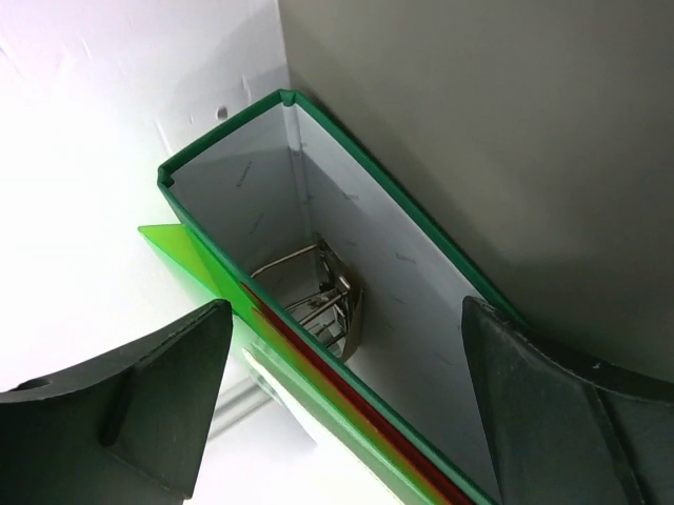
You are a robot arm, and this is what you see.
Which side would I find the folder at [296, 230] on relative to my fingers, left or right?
Left.
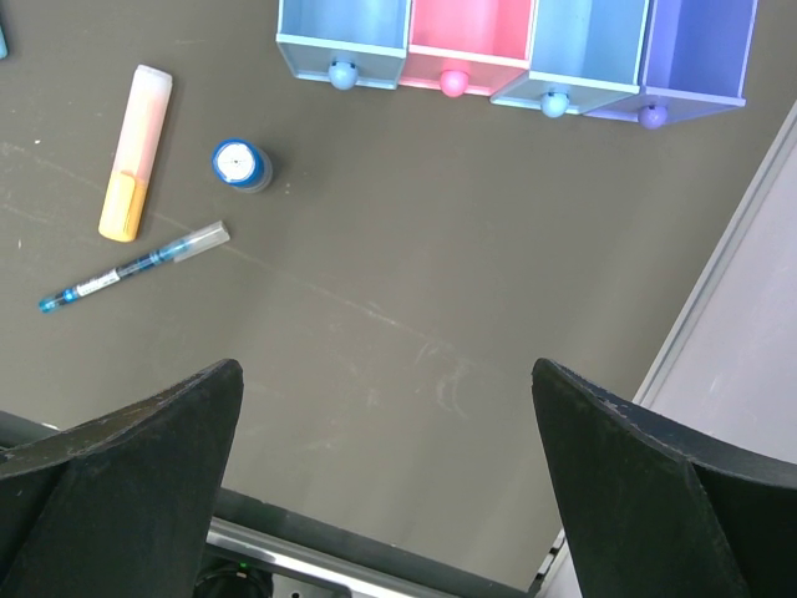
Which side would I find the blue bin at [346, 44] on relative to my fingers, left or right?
Left.
